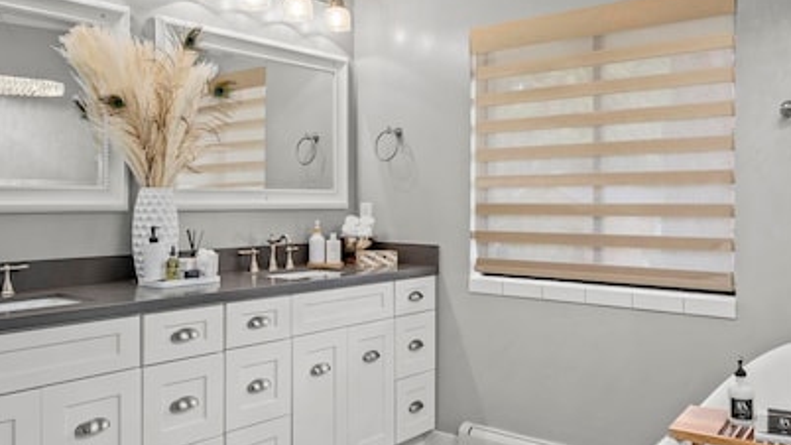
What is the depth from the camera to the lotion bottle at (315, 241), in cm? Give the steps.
Edges: (316, 220), (316, 267)
True size across the line of sight ≈ 25.0 cm
Size in the image = 267 - 220 = 47 px
Focal length ≈ 700 px
Distance = focal length * true size / size in the image = 700 * 25.0 / 47 = 372.3 cm
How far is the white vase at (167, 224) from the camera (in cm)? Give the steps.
Edges: (142, 188), (142, 283)
True size across the line of sight ≈ 39.7 cm
Size in the image = 283 - 188 = 95 px
Distance = focal length * true size / size in the image = 700 * 39.7 / 95 = 292.5 cm
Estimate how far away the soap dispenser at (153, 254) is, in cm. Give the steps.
Edges: (156, 225), (154, 283)
True size across the line of sight ≈ 23.8 cm
Size in the image = sqrt((156 - 154)^2 + (283 - 225)^2) = 58 px
Distance = focal length * true size / size in the image = 700 * 23.8 / 58 = 287.2 cm
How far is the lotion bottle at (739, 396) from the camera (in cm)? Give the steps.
Edges: (740, 359), (741, 425)
True size across the line of sight ≈ 22.0 cm
Size in the image = sqrt((741 - 740)^2 + (425 - 359)^2) = 66 px
Distance = focal length * true size / size in the image = 700 * 22.0 / 66 = 233.3 cm
